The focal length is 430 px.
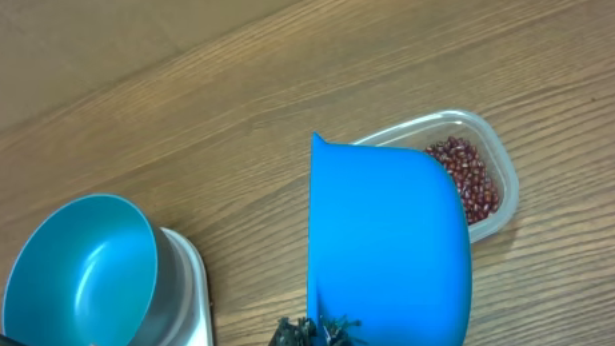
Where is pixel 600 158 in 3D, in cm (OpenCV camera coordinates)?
(27.0, -1.3, 38.7)

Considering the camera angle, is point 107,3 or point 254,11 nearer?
point 107,3

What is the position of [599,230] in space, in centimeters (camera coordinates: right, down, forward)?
(25.4, 5.0, 36.3)

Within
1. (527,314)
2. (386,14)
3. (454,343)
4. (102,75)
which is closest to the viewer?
(454,343)

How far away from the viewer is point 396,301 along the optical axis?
0.094 m

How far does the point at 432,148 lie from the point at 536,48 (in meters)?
0.175

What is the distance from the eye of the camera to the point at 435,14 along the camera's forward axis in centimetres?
51.3

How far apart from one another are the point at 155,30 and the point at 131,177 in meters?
0.199

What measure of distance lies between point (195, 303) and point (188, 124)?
23.7 centimetres

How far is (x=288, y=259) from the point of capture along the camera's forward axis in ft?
1.460

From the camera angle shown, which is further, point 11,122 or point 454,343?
point 11,122

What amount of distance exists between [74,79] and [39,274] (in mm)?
311

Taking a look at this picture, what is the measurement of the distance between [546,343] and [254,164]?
1.119 feet

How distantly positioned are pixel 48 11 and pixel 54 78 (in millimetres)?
113

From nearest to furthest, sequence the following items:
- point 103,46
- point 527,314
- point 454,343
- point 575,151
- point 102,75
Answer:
point 454,343
point 527,314
point 575,151
point 103,46
point 102,75

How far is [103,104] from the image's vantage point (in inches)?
24.98

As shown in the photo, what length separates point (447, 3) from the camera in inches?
20.23

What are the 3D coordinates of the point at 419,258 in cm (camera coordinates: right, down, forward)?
(2.5, 1.9, 9.6)

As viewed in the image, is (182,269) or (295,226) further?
(295,226)

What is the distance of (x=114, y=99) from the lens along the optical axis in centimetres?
63.1

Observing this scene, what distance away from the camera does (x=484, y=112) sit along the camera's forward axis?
441 millimetres

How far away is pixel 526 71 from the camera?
1.463 ft

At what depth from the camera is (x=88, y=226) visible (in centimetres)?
45.2
